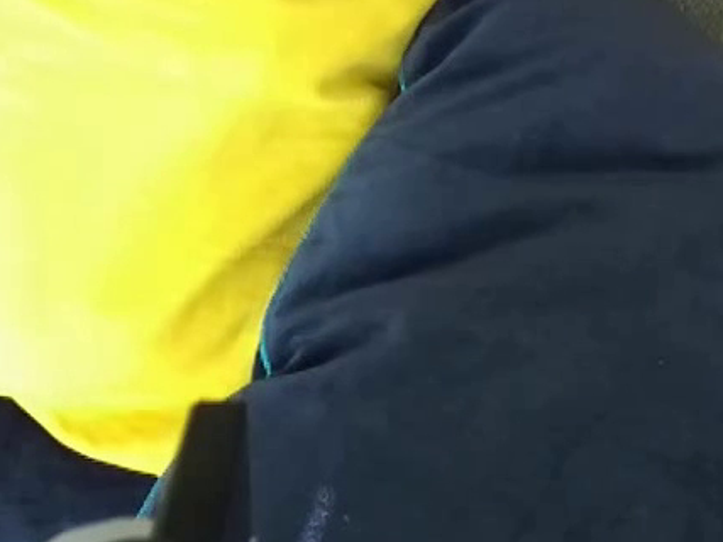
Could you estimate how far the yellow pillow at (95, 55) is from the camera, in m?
~0.555 metres.

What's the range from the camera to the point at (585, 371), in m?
~0.479 metres.

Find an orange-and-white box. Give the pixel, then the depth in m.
I can't find the orange-and-white box in this picture.

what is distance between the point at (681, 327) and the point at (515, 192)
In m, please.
~0.086 metres.

